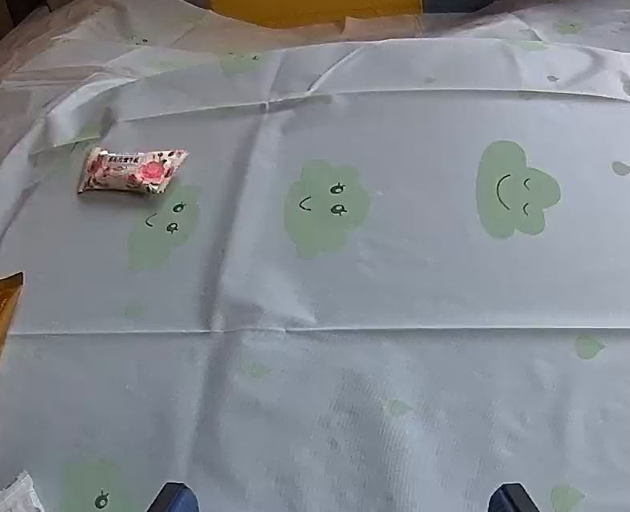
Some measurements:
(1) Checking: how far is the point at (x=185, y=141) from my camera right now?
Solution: Roughly 31.2 cm
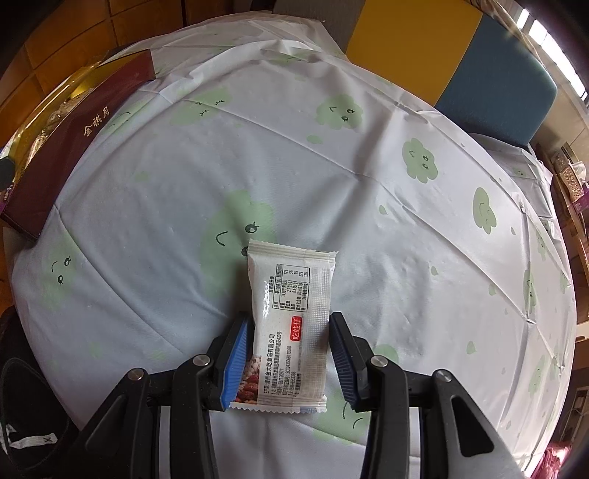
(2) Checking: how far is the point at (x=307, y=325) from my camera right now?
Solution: Roughly 11.0 cm
